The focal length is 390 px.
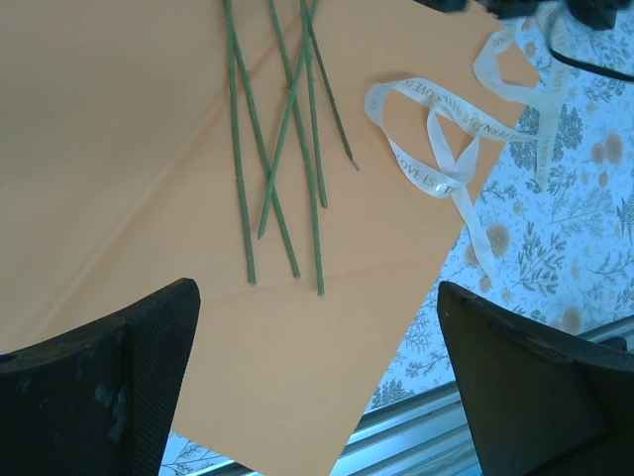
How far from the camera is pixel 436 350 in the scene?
0.423 meters

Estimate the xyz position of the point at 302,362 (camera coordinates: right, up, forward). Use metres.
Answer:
(-0.010, -0.114, 0.356)

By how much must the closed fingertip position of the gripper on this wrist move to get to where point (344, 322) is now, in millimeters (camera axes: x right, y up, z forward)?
(29, -62, 226)

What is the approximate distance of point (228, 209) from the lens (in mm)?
328

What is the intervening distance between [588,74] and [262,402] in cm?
61.0

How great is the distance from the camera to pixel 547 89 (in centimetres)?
50.6

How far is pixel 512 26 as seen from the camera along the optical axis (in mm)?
478

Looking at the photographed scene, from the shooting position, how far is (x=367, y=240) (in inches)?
15.20

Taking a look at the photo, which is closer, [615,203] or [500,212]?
[500,212]

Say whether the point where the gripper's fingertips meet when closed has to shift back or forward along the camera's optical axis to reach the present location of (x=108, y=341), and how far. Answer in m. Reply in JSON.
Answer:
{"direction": "back", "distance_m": 0.062}

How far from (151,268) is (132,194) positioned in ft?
0.192

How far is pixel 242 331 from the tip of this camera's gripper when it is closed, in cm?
20.3

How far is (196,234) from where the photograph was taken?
0.318 metres

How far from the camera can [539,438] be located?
80 mm

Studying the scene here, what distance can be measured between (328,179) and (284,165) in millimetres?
45

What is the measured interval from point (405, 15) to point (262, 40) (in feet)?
0.557

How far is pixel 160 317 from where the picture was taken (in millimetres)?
114

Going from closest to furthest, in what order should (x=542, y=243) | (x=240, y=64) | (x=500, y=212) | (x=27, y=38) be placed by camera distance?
1. (x=27, y=38)
2. (x=240, y=64)
3. (x=500, y=212)
4. (x=542, y=243)

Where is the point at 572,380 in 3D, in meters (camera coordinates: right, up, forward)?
(0.046, -0.025, 0.069)

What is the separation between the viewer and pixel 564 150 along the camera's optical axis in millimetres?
519

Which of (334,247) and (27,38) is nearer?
(27,38)

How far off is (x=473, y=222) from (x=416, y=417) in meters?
0.225

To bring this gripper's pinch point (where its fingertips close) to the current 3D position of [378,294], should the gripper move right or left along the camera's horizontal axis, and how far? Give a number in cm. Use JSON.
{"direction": "right", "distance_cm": 6.5}

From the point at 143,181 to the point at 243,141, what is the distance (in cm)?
8.9

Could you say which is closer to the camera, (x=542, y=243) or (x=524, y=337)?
(x=524, y=337)

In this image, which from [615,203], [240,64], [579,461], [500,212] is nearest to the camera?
[579,461]

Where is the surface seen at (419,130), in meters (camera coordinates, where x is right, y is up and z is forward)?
(0.114, 0.116, 0.415)
